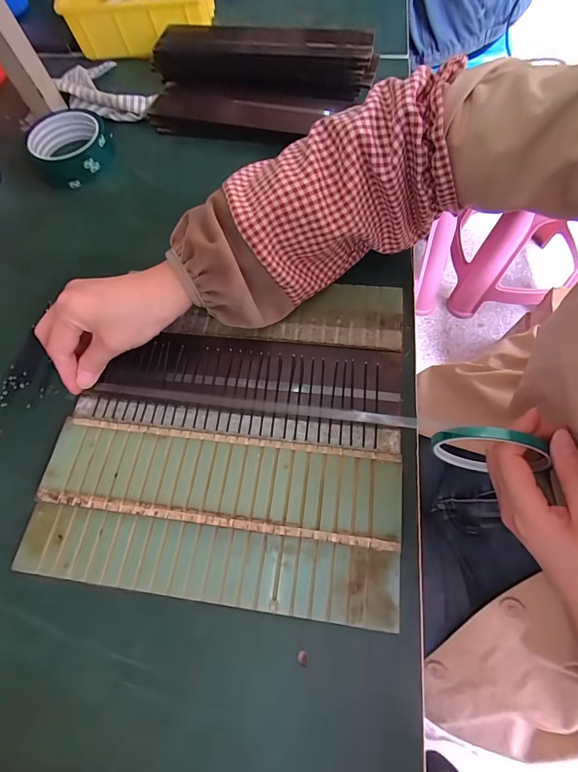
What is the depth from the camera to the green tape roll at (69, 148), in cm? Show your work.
Edge pixels: (26, 148), (113, 148)
Real size parallel to the image plane ≈ 10.1 cm
Size in pixels = 113 - 26 = 87 px
Focal length ≈ 370 px
Distance = focal length × real size / size in pixels = 370 × 10.1 / 87 = 43.0 cm
